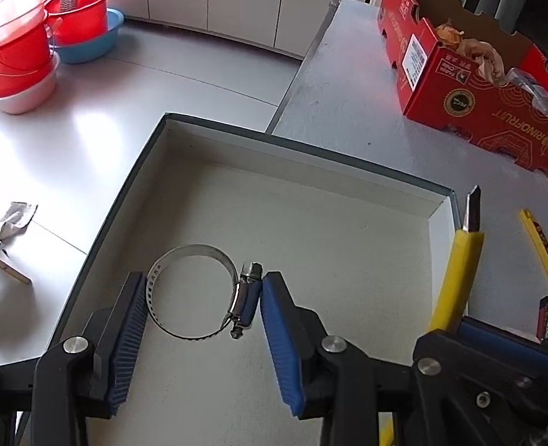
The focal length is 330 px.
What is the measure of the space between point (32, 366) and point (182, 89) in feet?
3.78

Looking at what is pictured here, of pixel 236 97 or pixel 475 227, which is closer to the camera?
pixel 475 227

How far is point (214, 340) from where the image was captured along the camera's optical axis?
0.542 ft

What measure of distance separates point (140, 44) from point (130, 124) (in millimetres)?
513

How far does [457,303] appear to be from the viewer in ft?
0.36

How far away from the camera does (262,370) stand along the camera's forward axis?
162mm

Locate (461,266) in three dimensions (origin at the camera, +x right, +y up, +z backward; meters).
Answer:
(0.069, -0.016, -0.107)

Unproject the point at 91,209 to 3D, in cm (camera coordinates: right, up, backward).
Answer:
(-47.2, 3.1, -77.6)

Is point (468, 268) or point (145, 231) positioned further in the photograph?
point (145, 231)

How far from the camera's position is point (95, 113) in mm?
948

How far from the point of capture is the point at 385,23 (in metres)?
0.39

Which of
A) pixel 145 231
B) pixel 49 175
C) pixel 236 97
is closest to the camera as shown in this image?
pixel 145 231

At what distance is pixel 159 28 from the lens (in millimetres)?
1260

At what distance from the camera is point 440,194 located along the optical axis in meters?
0.21

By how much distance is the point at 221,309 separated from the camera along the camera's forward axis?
0.571ft

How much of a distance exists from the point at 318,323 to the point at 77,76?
133.6 cm

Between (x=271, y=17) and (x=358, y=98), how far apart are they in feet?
3.21

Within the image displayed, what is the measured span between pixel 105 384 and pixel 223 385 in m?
0.10

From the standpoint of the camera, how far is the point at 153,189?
0.20 metres

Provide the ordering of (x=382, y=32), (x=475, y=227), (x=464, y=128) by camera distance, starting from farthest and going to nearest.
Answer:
(x=382, y=32) > (x=464, y=128) > (x=475, y=227)

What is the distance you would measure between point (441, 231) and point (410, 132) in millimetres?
123

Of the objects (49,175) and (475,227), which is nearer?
(475,227)

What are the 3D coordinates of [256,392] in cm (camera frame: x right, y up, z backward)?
(-0.5, -8.7, -15.6)
